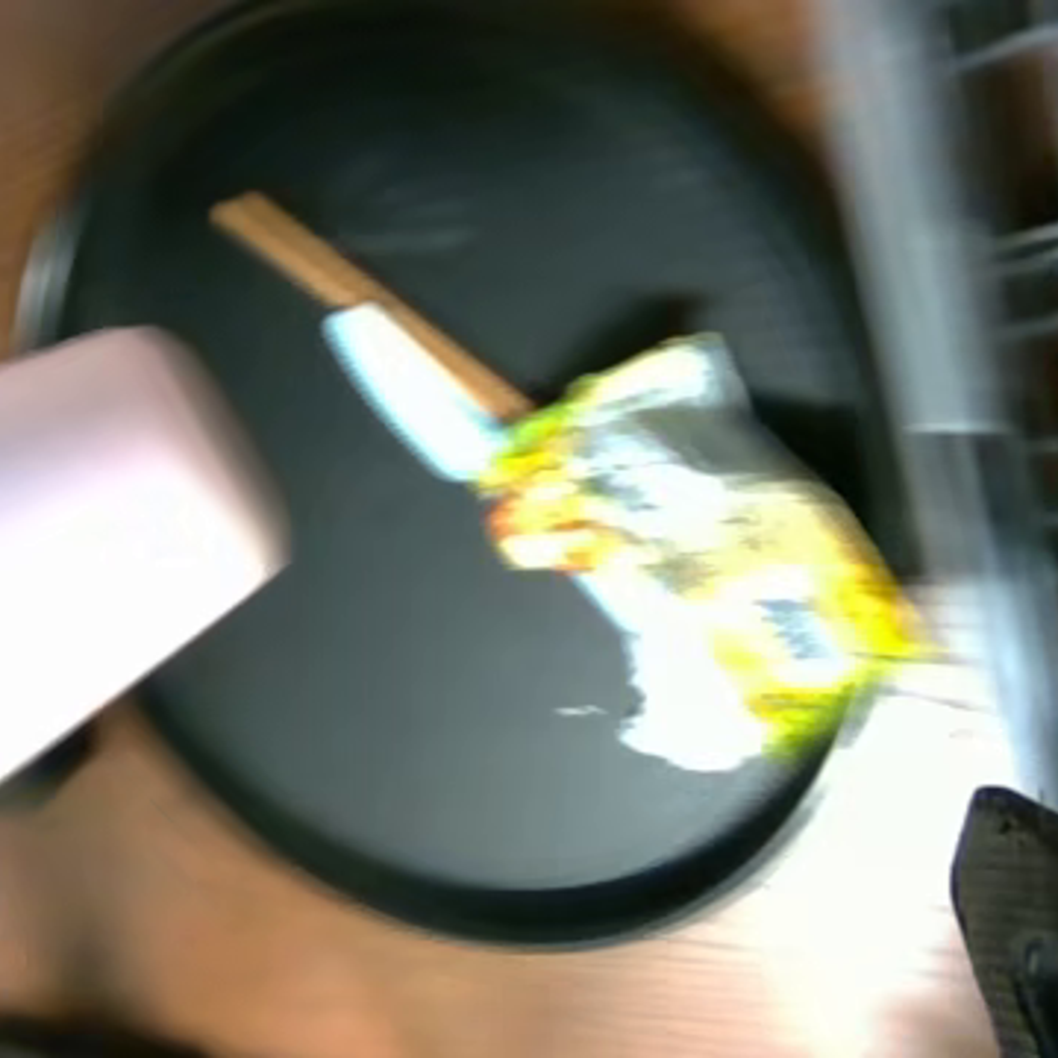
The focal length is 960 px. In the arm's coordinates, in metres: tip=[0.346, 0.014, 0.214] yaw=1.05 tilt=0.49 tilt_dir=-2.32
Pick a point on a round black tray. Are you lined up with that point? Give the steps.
Round black tray: pixel (521, 160)
Where the gripper would land: (823, 435)
Gap right in the picture ≈ -0.099 m
Gap up in the picture ≈ 0.076 m
Picture right, in the arm's axes = (cos(yaw), sin(yaw)) = (cos(1.05), sin(1.05)) = (0.498, 0.867)
Picture up, in the arm's axes = (-sin(yaw), cos(yaw)) = (-0.867, 0.498)
Move = gap right · picture right + gap up · picture up = -0.099 · (0.498, 0.867) + 0.076 · (-0.867, 0.498) = (-0.115, -0.048) m
New position = tip + move = (0.346, 0.014) + (-0.115, -0.048) = (0.231, -0.034) m
Length of the move = √((-0.115)² + (-0.048)²) = 0.125 m
Lined up (within 0.02 m)? 0.125 ≥ 0.02, so no
